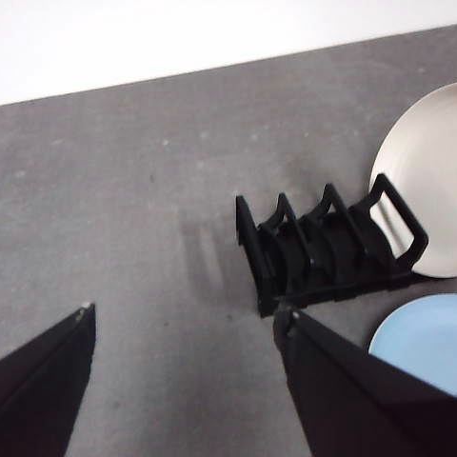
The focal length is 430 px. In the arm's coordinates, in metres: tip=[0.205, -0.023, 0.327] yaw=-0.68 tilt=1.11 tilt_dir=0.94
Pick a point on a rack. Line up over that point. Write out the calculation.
Rack: pixel (322, 248)
Going straight down, the gripper lands: below the image
Error right in the image ≈ 0.130 m
Error up in the image ≈ 0.264 m
Image right, in the arm's axes = (cos(yaw), sin(yaw)) = (cos(-0.68), sin(-0.68)) = (0.778, -0.629)
Image up, in the arm's axes = (-sin(yaw), cos(yaw)) = (0.629, 0.778)
Move = error right × image right + error up × image up = 0.130 × (0.778, -0.629) + 0.264 × (0.629, 0.778) = (0.267, 0.124) m
Target = tip + move = (0.205, -0.023) + (0.267, 0.124) = (0.472, 0.101) m
Length of the move = √(0.267² + 0.124²) = 0.294 m
Lined up before moving (within 0.02 m)? 0.294 ≥ 0.02, so no
